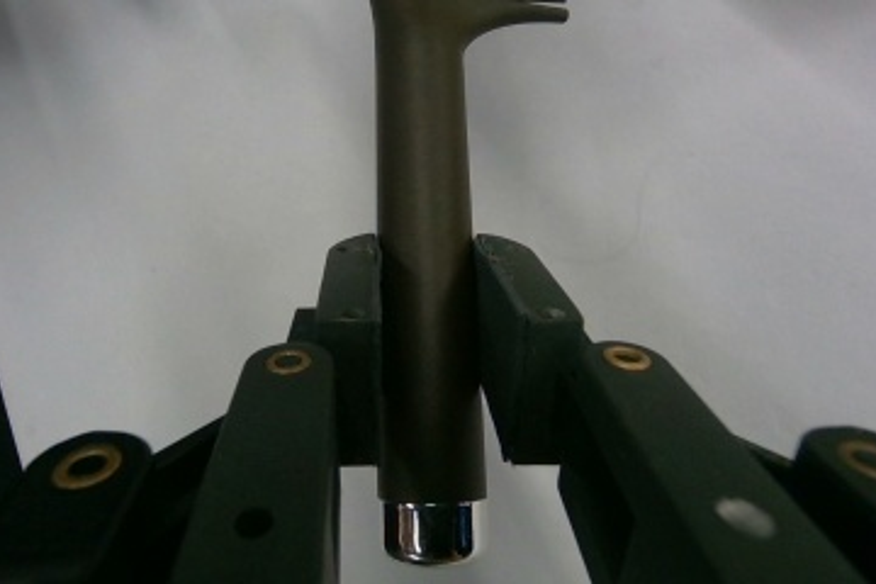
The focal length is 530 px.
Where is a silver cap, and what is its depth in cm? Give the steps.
Pixel: (429, 529)
Edges: (385, 532), (475, 532)
Apparent size = 475 - 385 = 90 px
Physical size ~ 1.4 cm
Depth = focal length * physical size / apparent size = 530 * 1.4 / 90 = 8.2 cm
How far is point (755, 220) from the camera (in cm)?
14.7
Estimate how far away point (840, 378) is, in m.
0.131
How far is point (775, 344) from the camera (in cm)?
13.6
